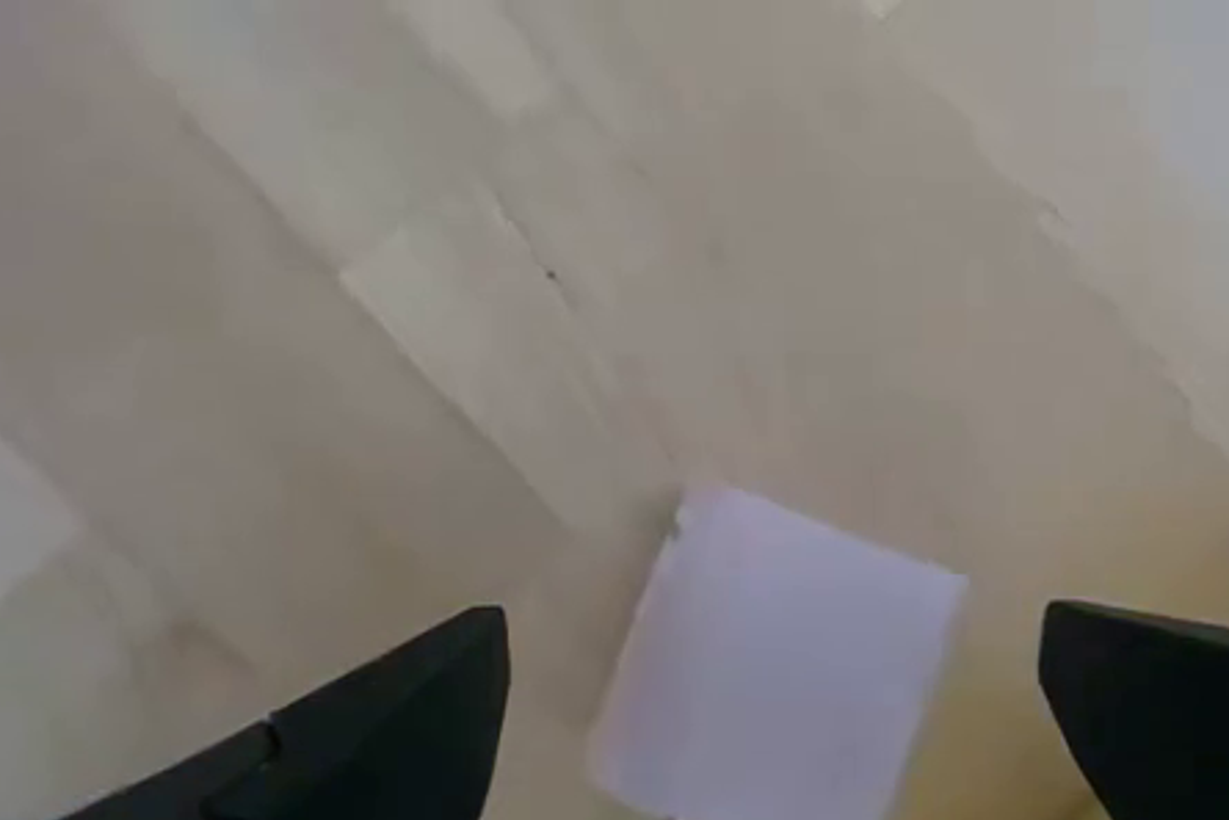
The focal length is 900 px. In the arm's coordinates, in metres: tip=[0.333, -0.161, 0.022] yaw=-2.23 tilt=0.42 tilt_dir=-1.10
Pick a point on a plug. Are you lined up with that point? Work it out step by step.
Plug: at (777, 677)
Going straight down, the gripper lands at: (726, 612)
Gap right in the picture ≈ 0.008 m
Gap up in the picture ≈ -0.010 m
Picture right, in the arm's axes = (cos(yaw), sin(yaw)) = (cos(-2.23), sin(-2.23)) = (-0.612, -0.790)
Picture up, in the arm's axes = (-sin(yaw), cos(yaw)) = (0.790, -0.612)
Move = gap right · picture right + gap up · picture up = 0.008 · (-0.612, -0.790) + (-0.010) · (0.790, -0.612) = (-0.013, 0.000) m
Target = tip + move = (0.333, -0.161) + (-0.013, 0.000) = (0.320, -0.161) m
Length of the move = √((-0.013)² + 0.000²) = 0.013 m
Lined up (within 0.02 m)? 0.013 < 0.02, so yes
